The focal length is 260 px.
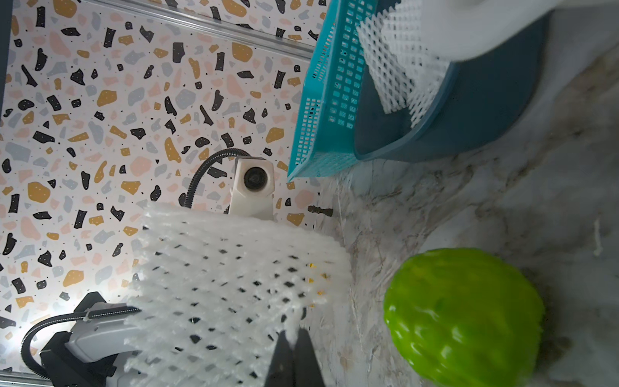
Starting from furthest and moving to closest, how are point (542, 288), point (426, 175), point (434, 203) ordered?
point (426, 175), point (434, 203), point (542, 288)

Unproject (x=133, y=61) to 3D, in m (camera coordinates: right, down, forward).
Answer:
(-0.518, -0.361, 0.726)

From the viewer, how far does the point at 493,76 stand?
0.513 ft

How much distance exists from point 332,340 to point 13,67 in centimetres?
107.0

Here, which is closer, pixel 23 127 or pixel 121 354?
pixel 121 354

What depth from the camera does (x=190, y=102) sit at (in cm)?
75.5

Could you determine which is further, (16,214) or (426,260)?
(16,214)

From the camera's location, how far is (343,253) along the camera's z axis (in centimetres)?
13.2

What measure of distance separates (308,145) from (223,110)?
1.024 feet

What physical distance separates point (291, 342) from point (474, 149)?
0.200m

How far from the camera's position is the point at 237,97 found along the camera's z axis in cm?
77.6

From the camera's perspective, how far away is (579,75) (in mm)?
148

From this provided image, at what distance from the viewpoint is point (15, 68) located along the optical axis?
67.7 centimetres

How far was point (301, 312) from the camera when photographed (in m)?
0.107

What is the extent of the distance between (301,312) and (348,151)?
10.68 inches

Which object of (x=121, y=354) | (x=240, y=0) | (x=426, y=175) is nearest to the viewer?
(x=426, y=175)

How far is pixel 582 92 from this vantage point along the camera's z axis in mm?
145

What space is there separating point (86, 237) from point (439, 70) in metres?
0.932

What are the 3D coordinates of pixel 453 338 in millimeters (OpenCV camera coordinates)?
(66, 62, 122)

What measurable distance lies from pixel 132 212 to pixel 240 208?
0.681 m

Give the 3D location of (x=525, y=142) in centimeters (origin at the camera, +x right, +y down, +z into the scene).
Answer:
(13.5, -2.9, 17.0)

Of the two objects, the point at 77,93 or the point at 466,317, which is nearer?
the point at 466,317

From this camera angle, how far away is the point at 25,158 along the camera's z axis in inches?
27.08
